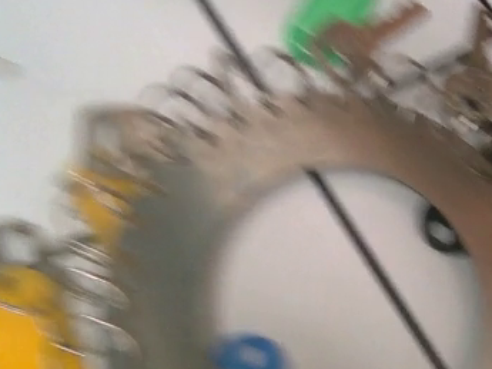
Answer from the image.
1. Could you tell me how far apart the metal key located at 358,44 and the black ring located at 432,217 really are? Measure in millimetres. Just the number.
67
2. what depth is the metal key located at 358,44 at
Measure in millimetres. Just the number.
200
